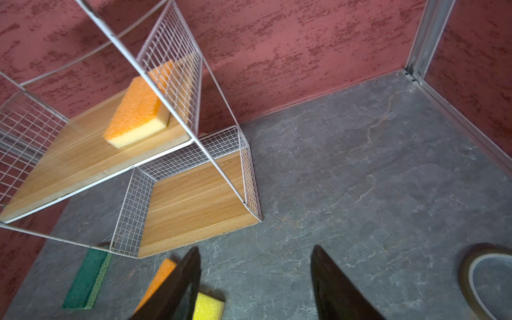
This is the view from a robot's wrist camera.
> From the wrist camera view, is the yellow sponge at x=210, y=308 on the gripper's left side? Answer in JSON.
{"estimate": true}
> Tell me whether the jaws would still fall short of the shelved orange sponge at x=141, y=116 once pushed 10 inches along their axis. Answer in JSON.
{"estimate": false}
> Would the gripper have to move left or right to meet the shelved orange sponge at x=141, y=116? Answer in JSON.
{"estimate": "left"}
> Give the along-axis distance from the fingertip plane to the yellow sponge at x=210, y=308. Measure in inches. Roughly is fine. Answer in JSON.
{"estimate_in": 4}
